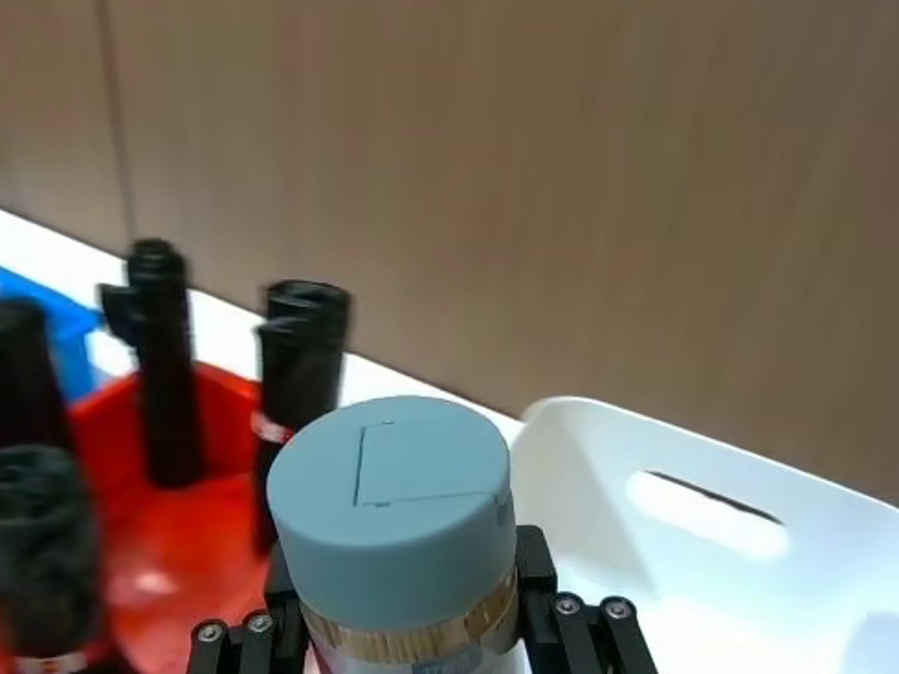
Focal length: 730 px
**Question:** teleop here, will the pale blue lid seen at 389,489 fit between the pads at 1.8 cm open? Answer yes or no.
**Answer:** No.

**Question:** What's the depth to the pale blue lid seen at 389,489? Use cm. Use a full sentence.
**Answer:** Looking through the camera, the pale blue lid seen at 389,489 is about 12.4 cm away.

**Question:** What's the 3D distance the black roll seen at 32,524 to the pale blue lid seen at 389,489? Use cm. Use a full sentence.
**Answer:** The Euclidean distance from the black roll seen at 32,524 to the pale blue lid seen at 389,489 measures 15.9 cm.

